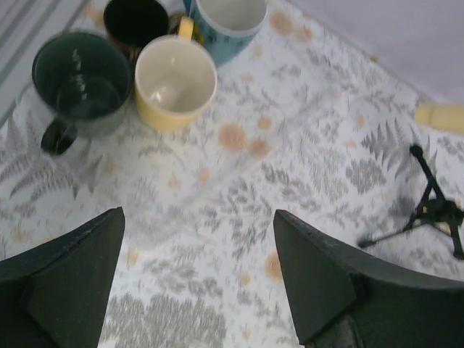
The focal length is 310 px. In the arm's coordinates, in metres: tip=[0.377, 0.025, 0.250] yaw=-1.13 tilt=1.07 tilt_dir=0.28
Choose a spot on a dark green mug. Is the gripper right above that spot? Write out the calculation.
Dark green mug: pixel (82, 72)
Where the gripper would land: (144, 226)
Gap right in the image ≈ -0.080 m
Gap up in the image ≈ 0.175 m
Image right, in the arm's axes = (cos(yaw), sin(yaw)) = (cos(-1.13), sin(-1.13)) = (0.427, -0.904)
Image up, in the arm's axes = (-sin(yaw), cos(yaw)) = (0.904, 0.427)
Move = gap right * image right + gap up * image up = -0.080 * (0.427, -0.904) + 0.175 * (0.904, 0.427) = (0.124, 0.147) m
Goal = tip + move = (0.377, 0.025) + (0.124, 0.147) = (0.501, 0.172) m
Length of the move = sqrt(0.124^2 + 0.147^2) = 0.192 m
Lined up (within 0.02 m)? 0.192 >= 0.02, so no
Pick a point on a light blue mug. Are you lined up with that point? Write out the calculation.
Light blue mug: pixel (229, 19)
Where the gripper would land: (144, 226)
Gap right in the image ≈ 0.087 m
Gap up in the image ≈ 0.247 m
Image right, in the arm's axes = (cos(yaw), sin(yaw)) = (cos(-1.13), sin(-1.13)) = (0.427, -0.904)
Image up, in the arm's axes = (-sin(yaw), cos(yaw)) = (0.904, 0.427)
Move = gap right * image right + gap up * image up = 0.087 * (0.427, -0.904) + 0.247 * (0.904, 0.427) = (0.260, 0.027) m
Goal = tip + move = (0.377, 0.025) + (0.260, 0.027) = (0.637, 0.052) m
Length of the move = sqrt(0.260^2 + 0.027^2) = 0.261 m
Lined up (within 0.02 m)? 0.261 >= 0.02, so no
